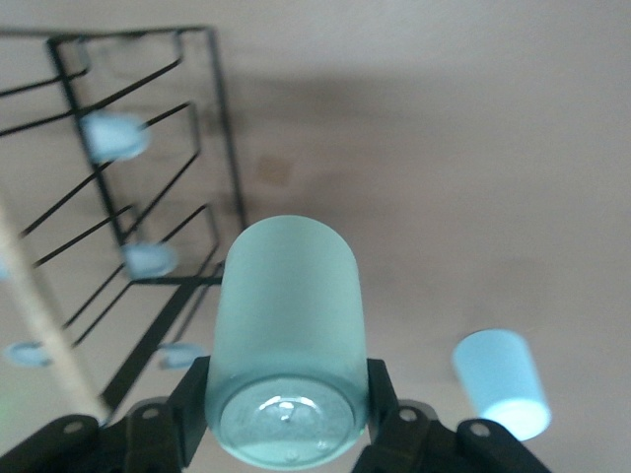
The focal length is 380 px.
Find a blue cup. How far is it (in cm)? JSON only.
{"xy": [494, 364], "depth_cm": 36.1}
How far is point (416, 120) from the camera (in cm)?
30.3
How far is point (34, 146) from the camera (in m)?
0.340
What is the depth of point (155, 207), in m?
0.359
